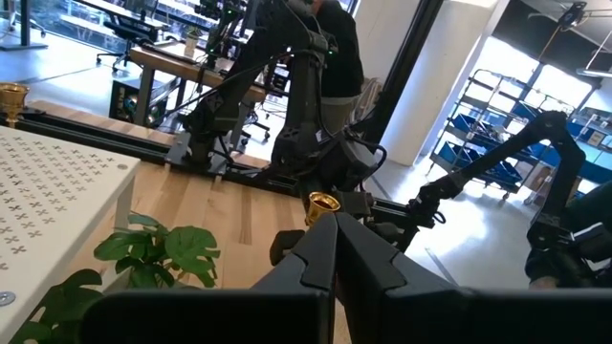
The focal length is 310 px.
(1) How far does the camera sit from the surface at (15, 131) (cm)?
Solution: It's 31.3 cm away.
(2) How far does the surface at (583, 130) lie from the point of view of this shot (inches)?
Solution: 181.9 in from the camera.
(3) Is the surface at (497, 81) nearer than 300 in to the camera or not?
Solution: Yes.
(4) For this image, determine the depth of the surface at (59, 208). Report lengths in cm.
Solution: Somewhere near 24.7 cm.
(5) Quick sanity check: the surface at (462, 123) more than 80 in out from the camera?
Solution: Yes.
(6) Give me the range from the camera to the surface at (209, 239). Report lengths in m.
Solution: Roughly 0.308 m.
